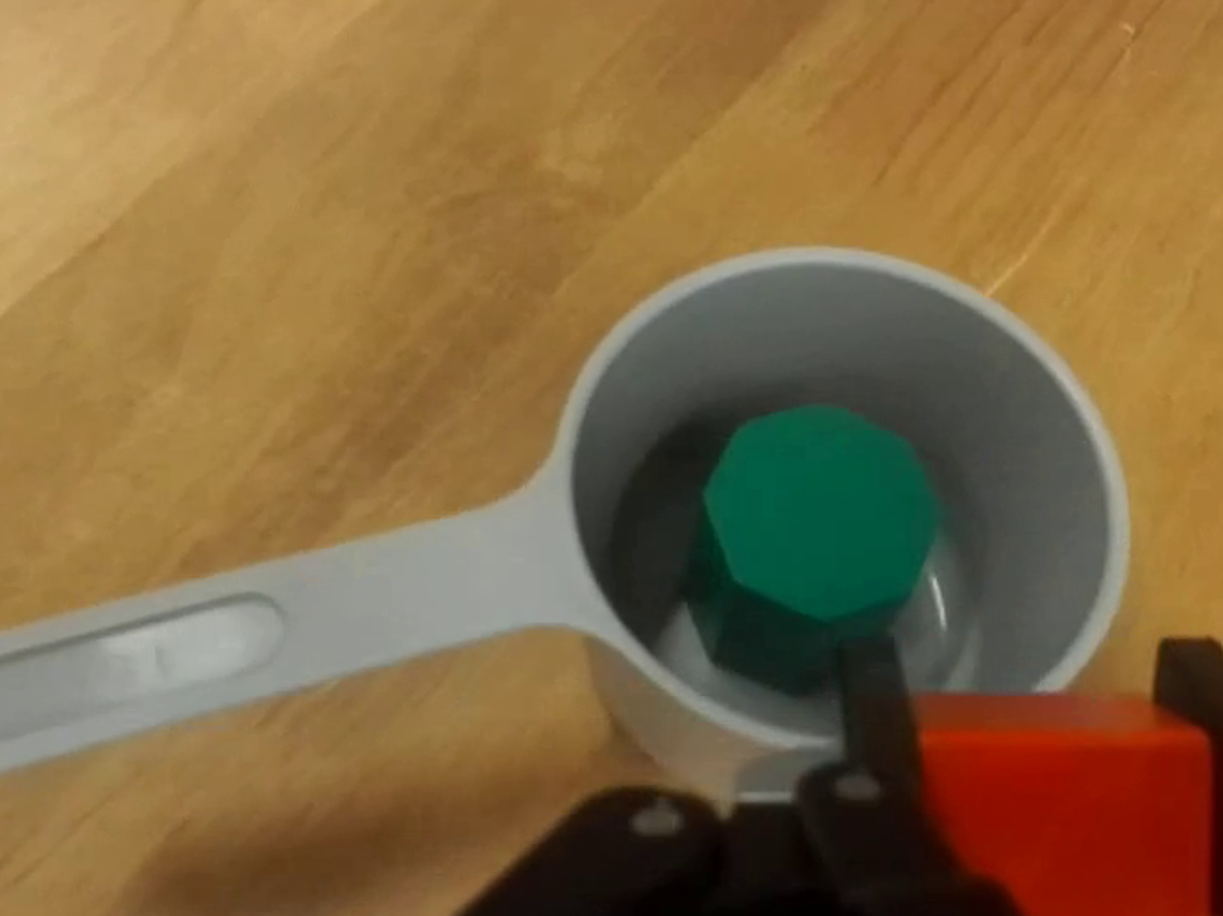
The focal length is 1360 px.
(1) the green block seen at [821, 510], width
Tell me briefly.
Solution: My estimate is 3.6 centimetres.
(2) Which is farther away in this picture, the orange block seen at [1066, 778] or the green block seen at [821, 510]? Tell me briefly.
Solution: The green block sits farther back.
